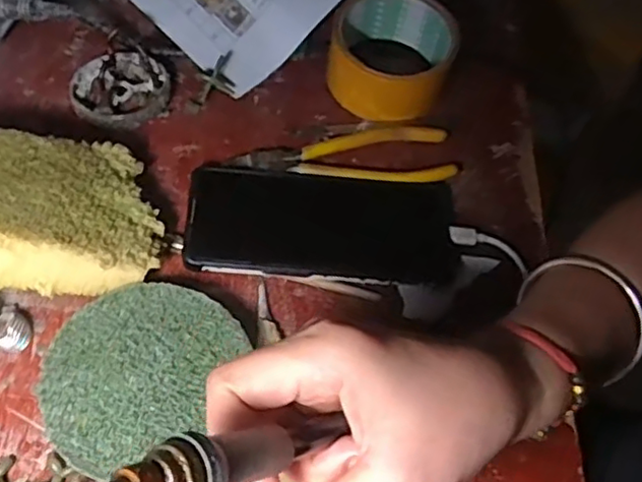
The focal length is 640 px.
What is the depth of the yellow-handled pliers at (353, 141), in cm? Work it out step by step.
Edges: (227, 163), (456, 163)
Physical span parallel to the image plane ~ 15.7 cm
Span in the image = 456 - 227 = 229 px
Distance = focal length * physical span / span in the image = 640 * 15.7 / 229 = 43.9 cm
